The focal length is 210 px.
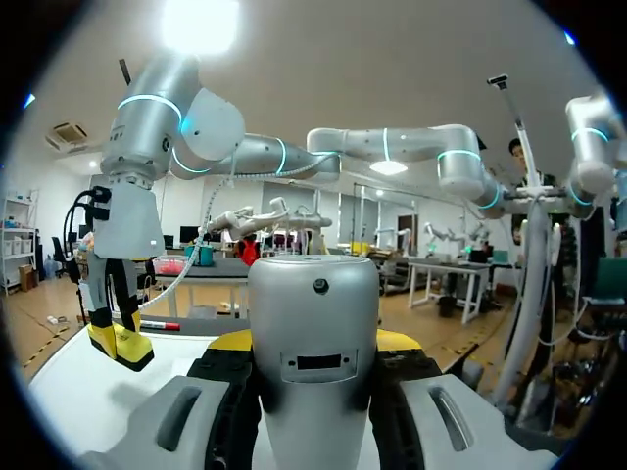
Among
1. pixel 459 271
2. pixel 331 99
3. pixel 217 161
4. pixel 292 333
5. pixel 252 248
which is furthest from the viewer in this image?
pixel 252 248

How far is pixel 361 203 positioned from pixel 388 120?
8.484ft

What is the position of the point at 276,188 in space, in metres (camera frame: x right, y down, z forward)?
(-0.938, -1.216, 4.519)

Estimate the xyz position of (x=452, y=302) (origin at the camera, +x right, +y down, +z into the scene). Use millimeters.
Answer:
(2010, 900, 2559)

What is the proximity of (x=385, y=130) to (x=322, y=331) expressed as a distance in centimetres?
54.9

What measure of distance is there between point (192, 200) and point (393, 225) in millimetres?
4899

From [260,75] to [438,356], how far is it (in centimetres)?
324.3

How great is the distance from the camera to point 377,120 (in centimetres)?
234.9

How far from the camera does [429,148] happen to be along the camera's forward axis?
43.1 cm

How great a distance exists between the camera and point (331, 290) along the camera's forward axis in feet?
0.218

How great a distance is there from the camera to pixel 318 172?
21.26 inches

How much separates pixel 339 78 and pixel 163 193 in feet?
13.344

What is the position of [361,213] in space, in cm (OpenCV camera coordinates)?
(103.1, -67.0, 480.3)

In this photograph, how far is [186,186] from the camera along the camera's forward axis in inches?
147.66

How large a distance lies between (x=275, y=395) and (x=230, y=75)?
8.022ft

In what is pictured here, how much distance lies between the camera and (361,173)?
4453 millimetres

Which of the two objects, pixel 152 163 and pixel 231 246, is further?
pixel 231 246

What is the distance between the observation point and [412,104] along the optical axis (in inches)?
73.07

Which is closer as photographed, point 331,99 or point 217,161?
point 217,161

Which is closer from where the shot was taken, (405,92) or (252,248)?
(405,92)

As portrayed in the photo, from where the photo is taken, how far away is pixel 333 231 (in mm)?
4935

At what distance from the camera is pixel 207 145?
239mm

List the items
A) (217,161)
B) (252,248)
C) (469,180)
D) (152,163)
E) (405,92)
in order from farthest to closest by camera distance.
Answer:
(252,248) > (405,92) > (469,180) > (217,161) > (152,163)
